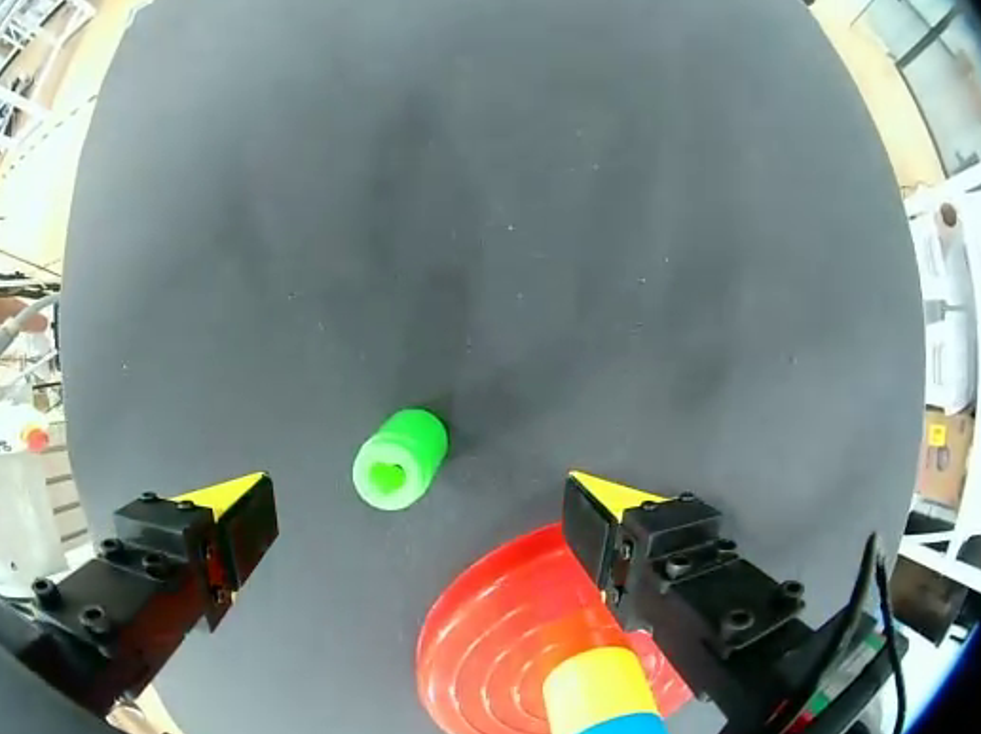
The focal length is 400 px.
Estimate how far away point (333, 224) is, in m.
0.17
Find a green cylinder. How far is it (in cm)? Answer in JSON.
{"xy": [399, 461], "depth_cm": 11.2}
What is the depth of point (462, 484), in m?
0.16
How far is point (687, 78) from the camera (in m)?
0.15
